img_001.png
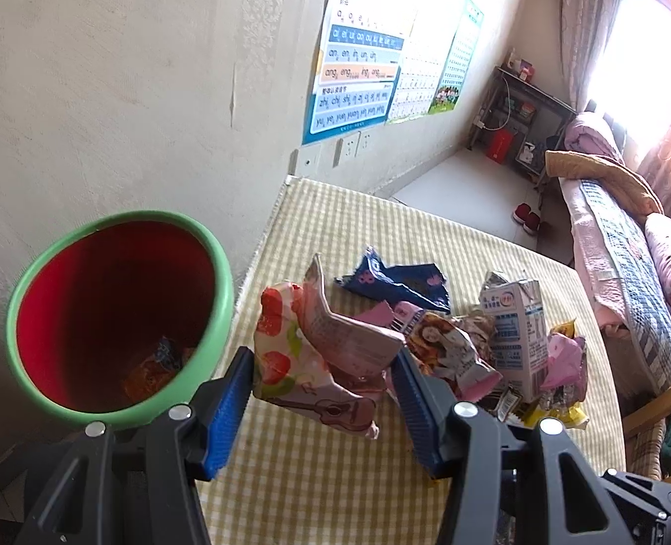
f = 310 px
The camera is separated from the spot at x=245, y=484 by seventeen centimetres.
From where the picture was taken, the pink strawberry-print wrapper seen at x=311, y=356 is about eleven centimetres away.
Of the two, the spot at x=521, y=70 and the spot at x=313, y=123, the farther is the spot at x=521, y=70.
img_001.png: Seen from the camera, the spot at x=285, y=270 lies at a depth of thirty-two centimetres.
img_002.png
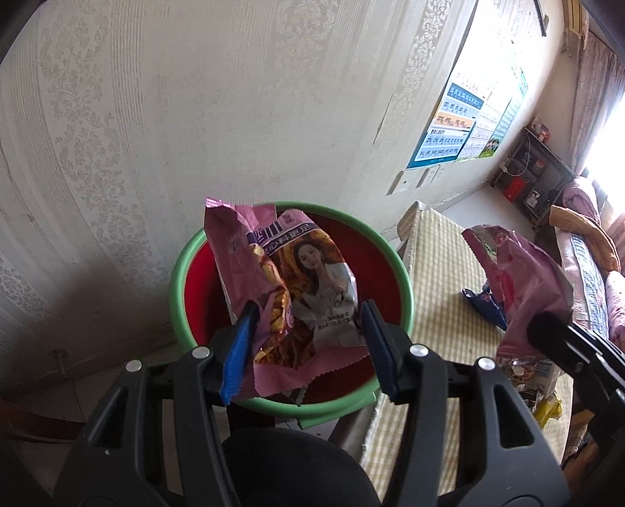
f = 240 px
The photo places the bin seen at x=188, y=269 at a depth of twenty-one centimetres.
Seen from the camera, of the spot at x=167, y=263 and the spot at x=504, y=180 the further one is the spot at x=504, y=180.
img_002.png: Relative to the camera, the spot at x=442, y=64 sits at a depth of thirty-five centimetres.
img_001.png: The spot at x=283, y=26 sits thirty-eight centimetres from the camera.
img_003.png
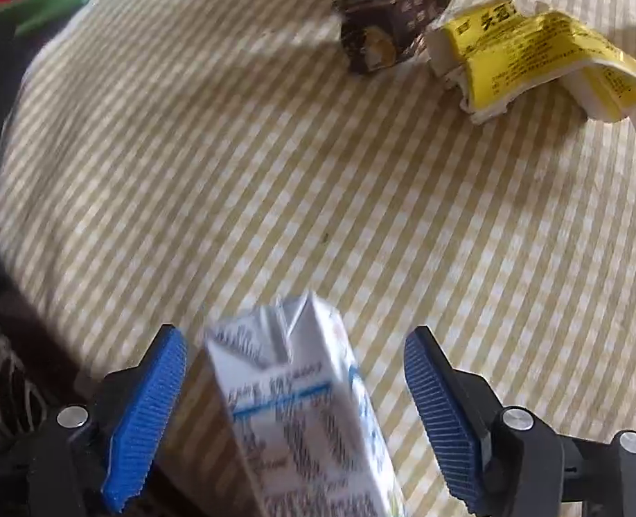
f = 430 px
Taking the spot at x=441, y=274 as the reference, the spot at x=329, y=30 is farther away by four centimetres.
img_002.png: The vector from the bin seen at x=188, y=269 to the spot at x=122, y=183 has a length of fifteen centimetres.
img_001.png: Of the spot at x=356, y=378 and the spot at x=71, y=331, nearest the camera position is the spot at x=356, y=378.
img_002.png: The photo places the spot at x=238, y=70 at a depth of twenty-one centimetres.
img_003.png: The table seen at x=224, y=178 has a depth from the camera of nineteen centimetres.
